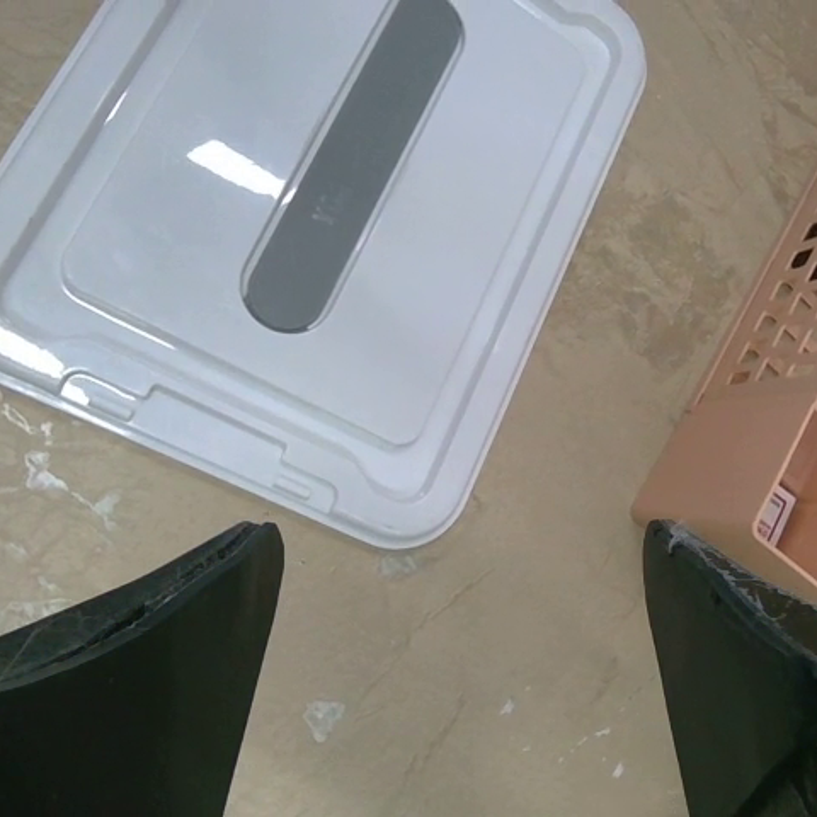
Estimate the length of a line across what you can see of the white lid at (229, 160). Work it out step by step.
Physical span ≈ 21.4 cm
Opposite edges: (52, 85), (550, 298)
Span in the image = √((550 − 52)² + (298 − 85)²) = 542 px
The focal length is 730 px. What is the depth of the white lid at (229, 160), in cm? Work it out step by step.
Distance from the camera = focal length × physical span / span in the image = 730 × 21.4 / 542 = 28.8 cm
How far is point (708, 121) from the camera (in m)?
0.401
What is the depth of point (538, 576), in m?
0.347
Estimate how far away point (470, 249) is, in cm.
32.8
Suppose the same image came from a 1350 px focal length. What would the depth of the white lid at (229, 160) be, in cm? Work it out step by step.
Distance from the camera = focal length × physical span / span in the image = 1350 × 21.4 / 542 = 53.3 cm
